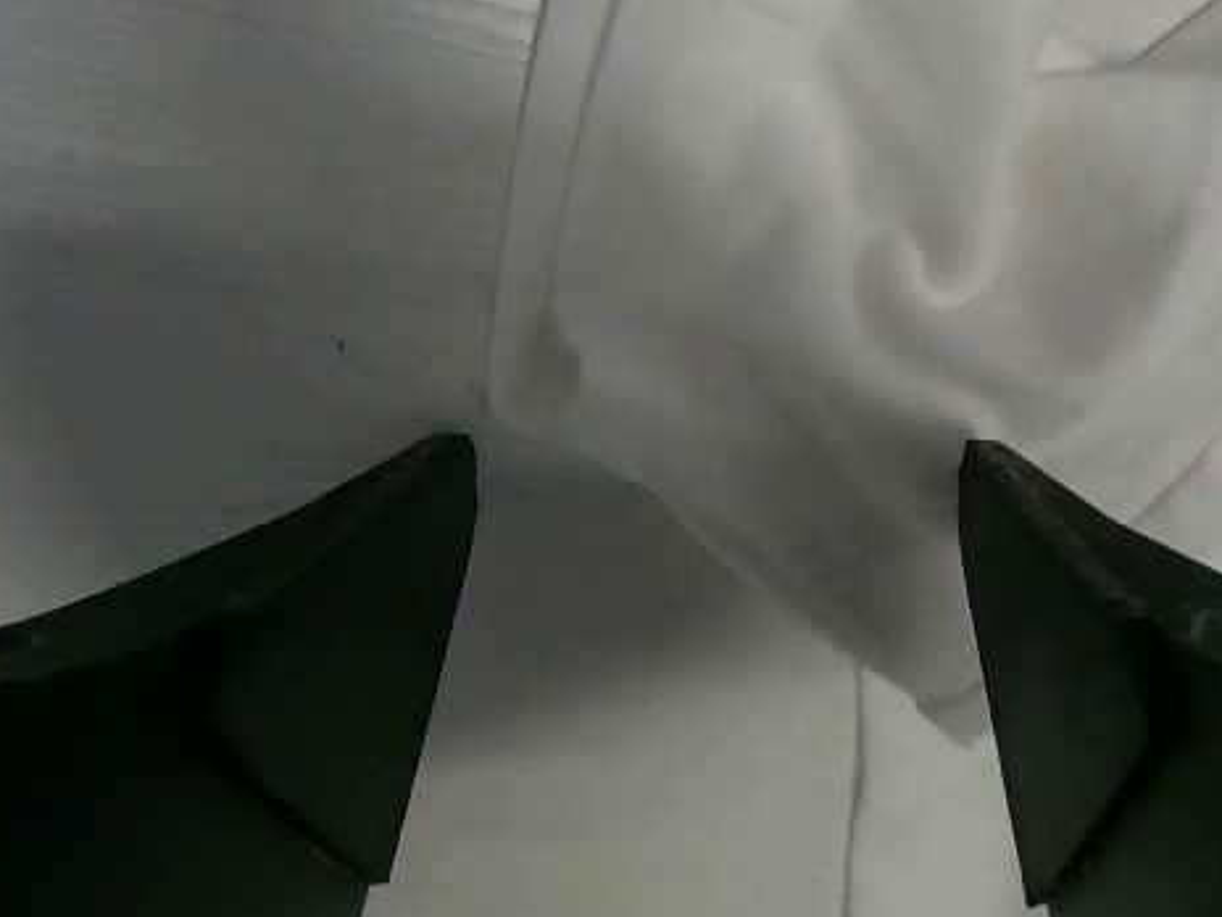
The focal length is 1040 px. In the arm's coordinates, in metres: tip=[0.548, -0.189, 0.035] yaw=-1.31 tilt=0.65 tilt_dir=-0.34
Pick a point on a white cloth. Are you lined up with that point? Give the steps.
White cloth: at (825, 243)
Where the gripper would land if it went straight down: (704, 452)
Gap right in the image ≈ 0.018 m
Gap up in the image ≈ 0.030 m
Image right, in the arm's axes = (cos(yaw), sin(yaw)) = (cos(-1.31), sin(-1.31)) = (0.258, -0.966)
Image up, in the arm's axes = (-sin(yaw), cos(yaw)) = (0.966, 0.258)
Move = gap right · image right + gap up · image up = 0.018 · (0.258, -0.966) + 0.030 · (0.966, 0.258) = (0.034, -0.010) m
Target = tip + move = (0.548, -0.189) + (0.034, -0.010) = (0.582, -0.199) m
Length of the move = √(0.034² + (-0.010)²) = 0.035 m
Lined up (within 0.02 m)? 0.035 ≥ 0.02, so no
